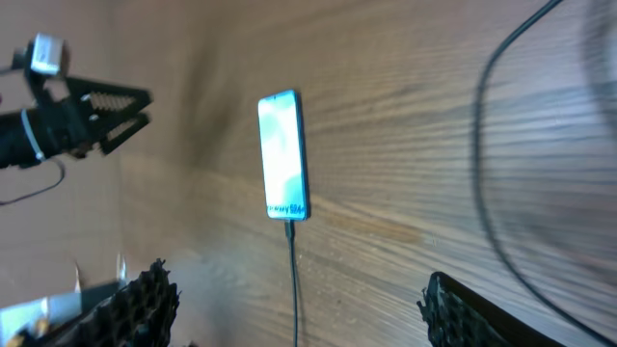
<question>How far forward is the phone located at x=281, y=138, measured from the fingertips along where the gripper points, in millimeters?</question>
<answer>303 mm</answer>
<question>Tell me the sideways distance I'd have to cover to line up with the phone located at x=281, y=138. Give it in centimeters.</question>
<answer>left by 3.2 cm</answer>
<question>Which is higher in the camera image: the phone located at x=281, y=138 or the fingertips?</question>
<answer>the phone located at x=281, y=138</answer>
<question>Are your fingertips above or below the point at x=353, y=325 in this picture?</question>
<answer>above</answer>
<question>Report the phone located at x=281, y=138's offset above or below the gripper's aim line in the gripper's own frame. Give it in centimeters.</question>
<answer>down by 5.4 cm</answer>
